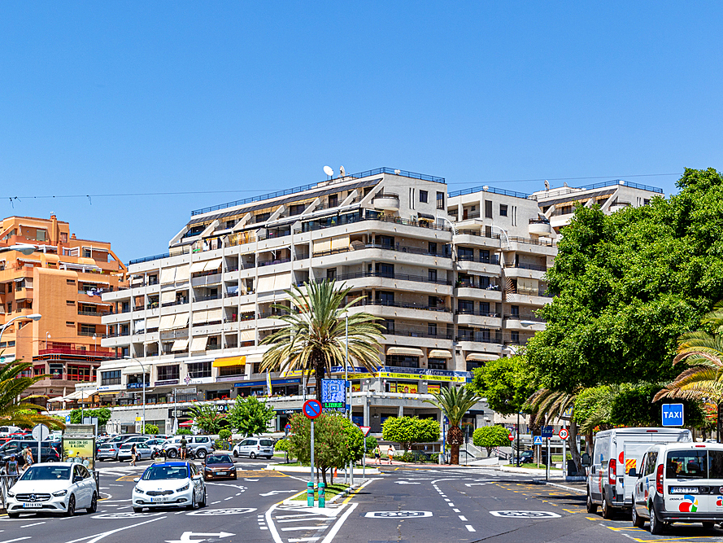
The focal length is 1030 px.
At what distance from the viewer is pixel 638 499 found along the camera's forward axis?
23953mm

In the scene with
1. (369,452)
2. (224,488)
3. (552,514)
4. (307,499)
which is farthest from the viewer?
(369,452)

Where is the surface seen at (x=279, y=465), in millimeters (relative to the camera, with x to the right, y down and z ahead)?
(-5575, 13139, 69684)

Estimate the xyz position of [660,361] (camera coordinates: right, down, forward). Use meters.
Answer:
(9.98, 3.01, 34.12)

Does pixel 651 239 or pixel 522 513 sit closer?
pixel 522 513

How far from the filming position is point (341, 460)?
37384 mm

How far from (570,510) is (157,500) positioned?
12.3m

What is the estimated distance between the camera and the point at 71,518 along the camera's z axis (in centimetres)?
2891

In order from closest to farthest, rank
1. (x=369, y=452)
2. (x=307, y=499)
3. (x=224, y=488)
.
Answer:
1. (x=307, y=499)
2. (x=224, y=488)
3. (x=369, y=452)

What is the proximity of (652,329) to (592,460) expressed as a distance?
570cm

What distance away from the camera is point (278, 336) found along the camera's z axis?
69.4 metres

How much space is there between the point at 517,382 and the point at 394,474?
1572cm

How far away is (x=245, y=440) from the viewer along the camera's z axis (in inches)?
3134

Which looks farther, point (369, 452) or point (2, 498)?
point (369, 452)

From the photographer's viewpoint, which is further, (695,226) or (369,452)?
(369,452)

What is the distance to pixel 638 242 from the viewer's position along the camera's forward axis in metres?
36.1

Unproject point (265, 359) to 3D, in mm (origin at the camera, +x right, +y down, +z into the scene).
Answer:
(-6583, 6027, 70444)

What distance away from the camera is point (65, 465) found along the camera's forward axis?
30902 mm

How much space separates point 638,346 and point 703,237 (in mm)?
4132

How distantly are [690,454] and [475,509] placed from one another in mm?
9488

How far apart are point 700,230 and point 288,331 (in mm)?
39730

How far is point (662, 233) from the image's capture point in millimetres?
35243

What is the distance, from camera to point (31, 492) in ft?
95.7
